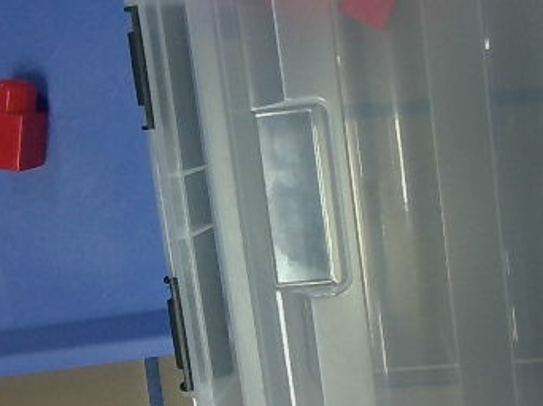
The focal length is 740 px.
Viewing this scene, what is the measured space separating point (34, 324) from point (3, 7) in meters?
0.222

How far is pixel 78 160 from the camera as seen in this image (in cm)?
52.1

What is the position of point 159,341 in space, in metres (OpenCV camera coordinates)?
(-0.074, 0.093, 0.512)

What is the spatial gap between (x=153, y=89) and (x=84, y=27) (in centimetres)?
21.3

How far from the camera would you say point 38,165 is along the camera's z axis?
0.522 metres

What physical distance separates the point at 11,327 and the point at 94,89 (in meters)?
0.187

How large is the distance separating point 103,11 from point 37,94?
73 mm

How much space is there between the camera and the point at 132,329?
1.725ft

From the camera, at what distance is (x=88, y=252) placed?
536 millimetres

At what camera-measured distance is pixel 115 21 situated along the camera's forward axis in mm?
491

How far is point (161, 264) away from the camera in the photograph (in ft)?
1.727

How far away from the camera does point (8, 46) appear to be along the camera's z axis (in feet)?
1.676

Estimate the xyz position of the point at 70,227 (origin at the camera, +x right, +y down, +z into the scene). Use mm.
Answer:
(-138, 17, 534)

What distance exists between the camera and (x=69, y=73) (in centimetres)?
50.7

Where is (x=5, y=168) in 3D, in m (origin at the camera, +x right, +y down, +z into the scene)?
(-0.172, -0.023, 0.506)

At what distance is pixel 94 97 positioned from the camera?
50.7cm
